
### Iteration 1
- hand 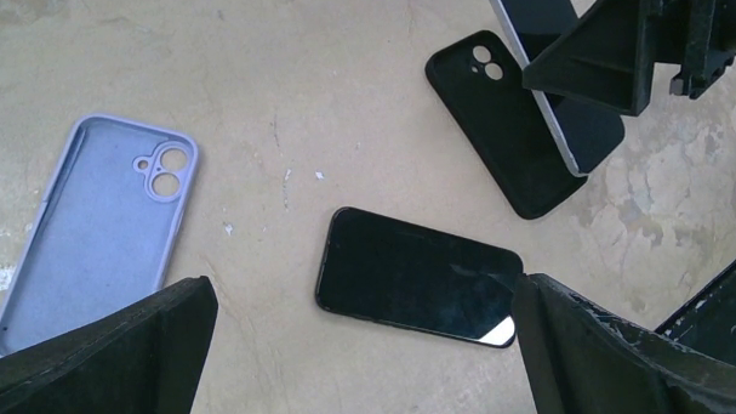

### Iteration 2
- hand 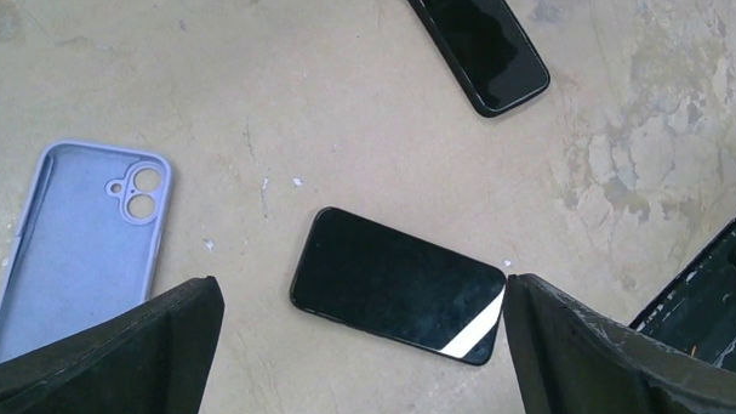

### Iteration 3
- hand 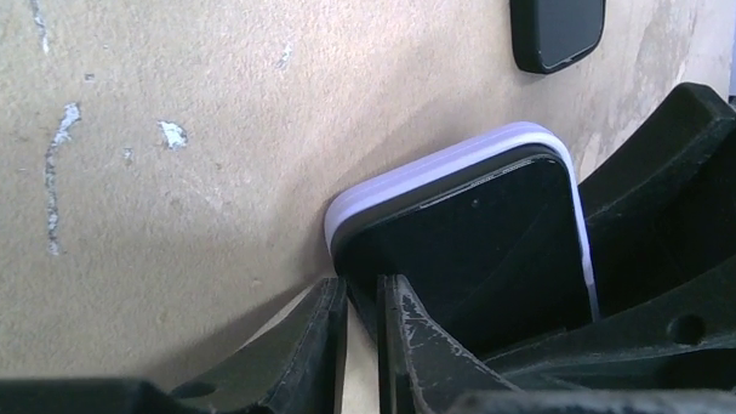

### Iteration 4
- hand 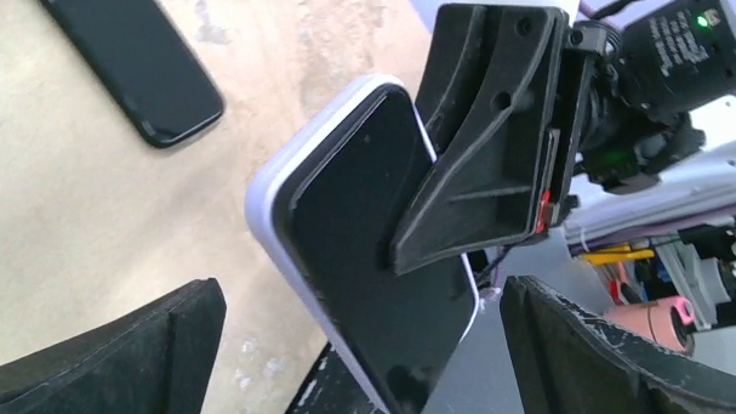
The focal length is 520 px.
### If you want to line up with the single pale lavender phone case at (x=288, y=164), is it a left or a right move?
left

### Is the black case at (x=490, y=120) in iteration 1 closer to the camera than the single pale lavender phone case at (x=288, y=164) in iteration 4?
no

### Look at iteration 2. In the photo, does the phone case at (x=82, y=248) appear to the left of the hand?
yes

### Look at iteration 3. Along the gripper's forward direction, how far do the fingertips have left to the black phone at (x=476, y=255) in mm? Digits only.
10

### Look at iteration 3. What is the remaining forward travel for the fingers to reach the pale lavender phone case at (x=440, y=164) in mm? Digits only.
26

